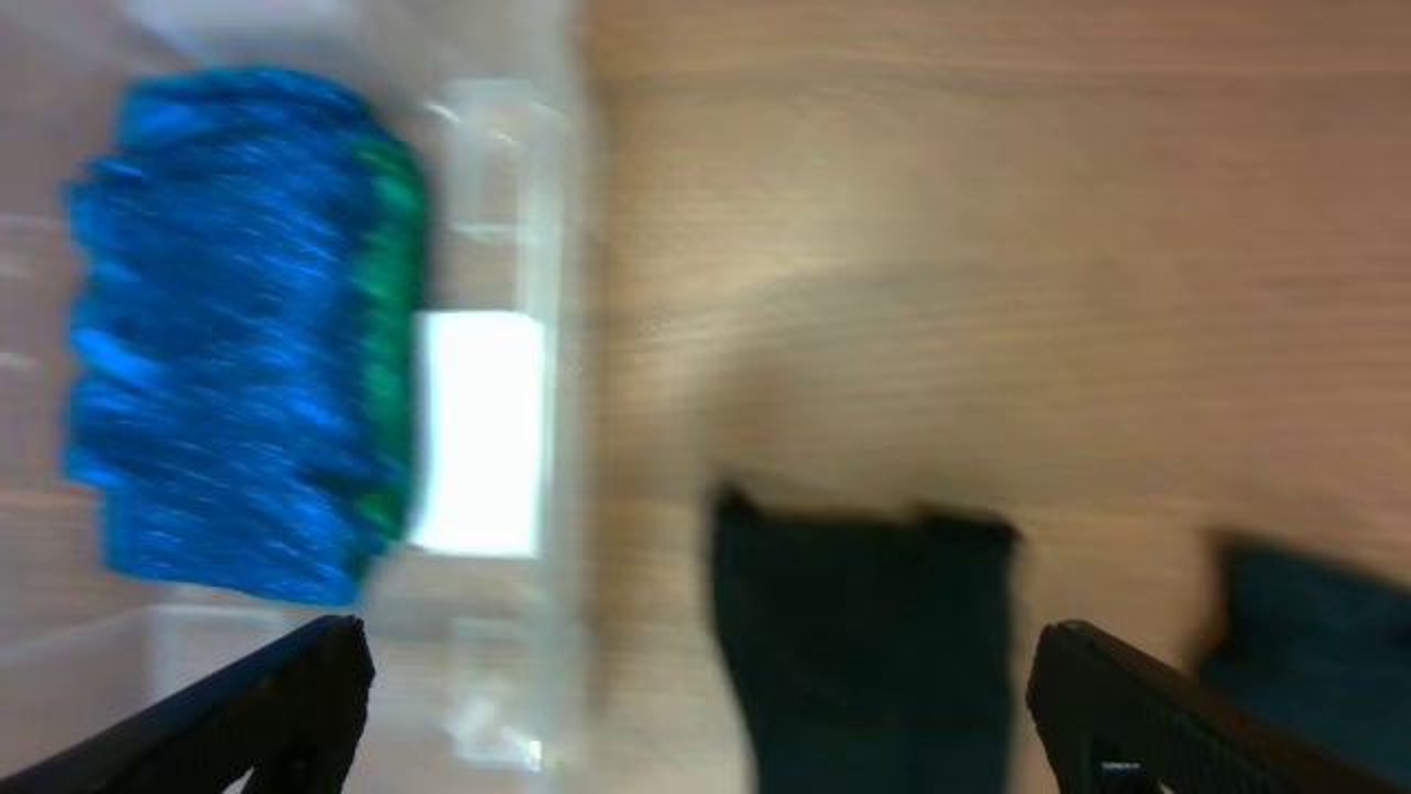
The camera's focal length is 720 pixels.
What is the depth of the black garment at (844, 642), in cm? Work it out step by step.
Real span ≈ 14.1 cm
Edge pixels: (719, 642), (1006, 642)
Span in the image = 1006 − 719 = 287 px
Distance = focal length × real span / span in the image = 720 × 14.1 / 287 = 35.4 cm
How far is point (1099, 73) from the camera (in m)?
0.344
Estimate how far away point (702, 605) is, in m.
0.374
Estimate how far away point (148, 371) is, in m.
0.324
